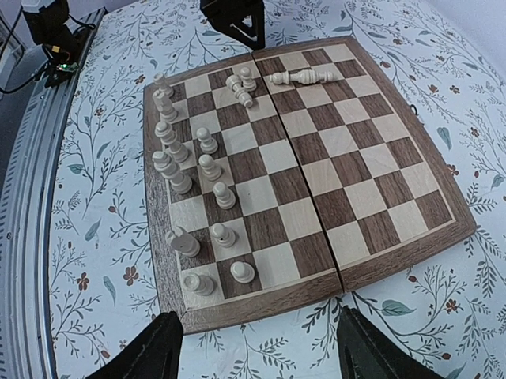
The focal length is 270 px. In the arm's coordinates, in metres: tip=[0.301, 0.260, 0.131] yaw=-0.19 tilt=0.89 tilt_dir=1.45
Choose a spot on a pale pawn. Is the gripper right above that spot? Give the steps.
Pale pawn: at (241, 270)
Going straight down, the gripper lands at: (270, 317)
Offset right in the image: about -0.018 m
Offset up in the image: about 0.034 m
Image right, in the arm's axes = (cos(yaw), sin(yaw)) = (cos(-0.19), sin(-0.19)) = (0.982, -0.189)
Image up, in the arm's axes = (-sin(yaw), cos(yaw)) = (0.189, 0.982)
Move = offset right * image right + offset up * image up = -0.018 * (0.982, -0.189) + 0.034 * (0.189, 0.982) = (-0.011, 0.037) m
Goal = tip + move = (0.301, 0.260) + (-0.011, 0.037) = (0.290, 0.297) m
Distance to move = sqrt((-0.011)^2 + 0.037^2) = 0.039 m
Lined up (within 0.02 m)? 0.039 >= 0.02, so no
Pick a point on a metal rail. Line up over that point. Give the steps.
Metal rail: at (24, 189)
Going straight down, the gripper lands at: (270, 317)
Offset right in the image: about -0.352 m
Offset up in the image: about 0.141 m
Image right, in the arm's axes = (cos(yaw), sin(yaw)) = (cos(-0.19), sin(-0.19)) = (0.982, -0.189)
Image up, in the arm's axes = (-sin(yaw), cos(yaw)) = (0.189, 0.982)
Move = offset right * image right + offset up * image up = -0.352 * (0.982, -0.189) + 0.141 * (0.189, 0.982) = (-0.319, 0.205) m
Goal = tip + move = (0.301, 0.260) + (-0.319, 0.205) = (-0.018, 0.465) m
Distance to move = sqrt((-0.319)^2 + 0.205^2) = 0.379 m
Already lined up (within 0.02 m)? 0.379 >= 0.02, so no
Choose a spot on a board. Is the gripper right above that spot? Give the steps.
Board: at (349, 195)
Going straight down, the gripper lands at: (270, 317)
Offset right in the image: about 0.071 m
Offset up in the image: about 0.093 m
Image right, in the arm's axes = (cos(yaw), sin(yaw)) = (cos(-0.19), sin(-0.19)) = (0.982, -0.189)
Image up, in the arm's axes = (-sin(yaw), cos(yaw)) = (0.189, 0.982)
Move = offset right * image right + offset up * image up = 0.071 * (0.982, -0.189) + 0.093 * (0.189, 0.982) = (0.087, 0.078) m
Goal = tip + move = (0.301, 0.260) + (0.087, 0.078) = (0.388, 0.338) m
Distance to move = sqrt(0.087^2 + 0.078^2) = 0.117 m
Lined up (within 0.02 m)? 0.117 >= 0.02, so no
